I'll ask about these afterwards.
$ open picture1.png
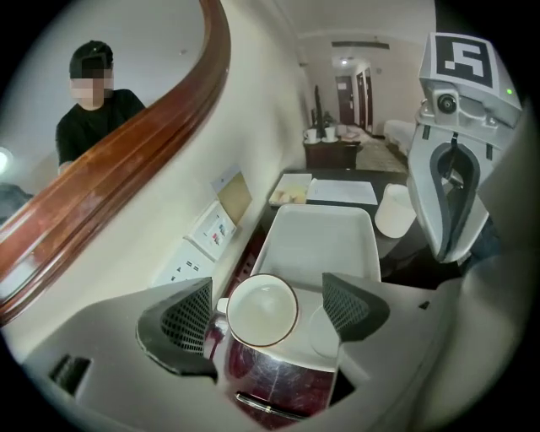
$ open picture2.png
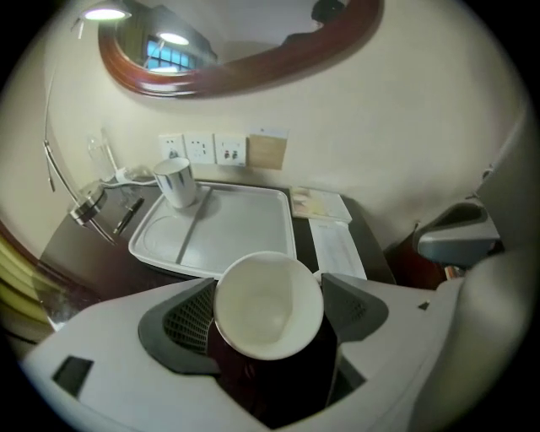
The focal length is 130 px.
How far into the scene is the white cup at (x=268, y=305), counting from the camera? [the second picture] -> It's roughly 0.091 meters from the lens.
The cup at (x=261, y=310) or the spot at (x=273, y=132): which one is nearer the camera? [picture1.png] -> The cup at (x=261, y=310) is nearer the lens.
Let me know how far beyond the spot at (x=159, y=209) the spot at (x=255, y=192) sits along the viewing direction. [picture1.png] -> 0.225 meters more distance.
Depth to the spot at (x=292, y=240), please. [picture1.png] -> Maybe 0.282 meters.
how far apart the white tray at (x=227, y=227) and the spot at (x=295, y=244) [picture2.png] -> They're about 0.149 meters apart.
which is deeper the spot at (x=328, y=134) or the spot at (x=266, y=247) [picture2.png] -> The spot at (x=328, y=134) is further away.
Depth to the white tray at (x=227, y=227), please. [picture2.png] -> I'd say 0.256 meters.
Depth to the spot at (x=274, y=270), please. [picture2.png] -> 0.096 meters, roughly.
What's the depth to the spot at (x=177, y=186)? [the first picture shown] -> Approximately 0.168 meters.
